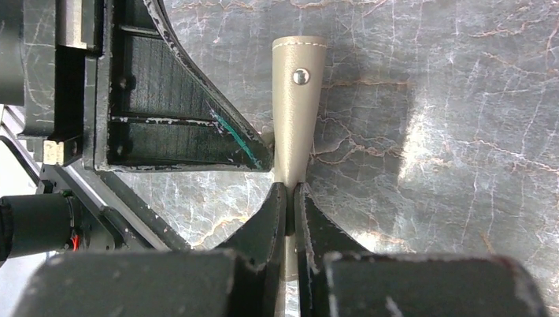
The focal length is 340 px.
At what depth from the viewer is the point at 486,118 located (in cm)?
15.5

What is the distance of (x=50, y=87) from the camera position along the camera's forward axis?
12.9 centimetres

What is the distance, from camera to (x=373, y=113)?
190mm

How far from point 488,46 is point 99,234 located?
1.205ft

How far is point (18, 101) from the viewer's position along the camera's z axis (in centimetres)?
14.8

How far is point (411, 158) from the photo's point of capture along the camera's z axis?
0.176 meters

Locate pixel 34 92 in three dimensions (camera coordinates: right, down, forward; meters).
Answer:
(-0.091, -0.024, 0.129)

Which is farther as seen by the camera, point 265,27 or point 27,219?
point 27,219

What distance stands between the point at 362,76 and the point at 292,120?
0.079 meters

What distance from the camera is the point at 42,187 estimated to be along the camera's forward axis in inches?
16.75

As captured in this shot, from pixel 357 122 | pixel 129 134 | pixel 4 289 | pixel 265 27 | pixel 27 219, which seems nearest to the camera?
pixel 129 134

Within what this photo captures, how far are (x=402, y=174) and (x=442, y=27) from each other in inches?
3.08

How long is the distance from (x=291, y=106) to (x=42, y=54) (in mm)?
93

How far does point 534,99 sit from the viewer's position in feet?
0.473

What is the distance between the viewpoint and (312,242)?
83 millimetres

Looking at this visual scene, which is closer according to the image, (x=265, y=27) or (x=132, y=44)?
(x=132, y=44)

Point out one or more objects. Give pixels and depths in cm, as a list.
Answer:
- holder [298, 110]: 13.6 cm
- metal snap [300, 76]: 13.3 cm

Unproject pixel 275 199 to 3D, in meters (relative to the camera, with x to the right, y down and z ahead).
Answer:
(-0.001, 0.014, 0.119)
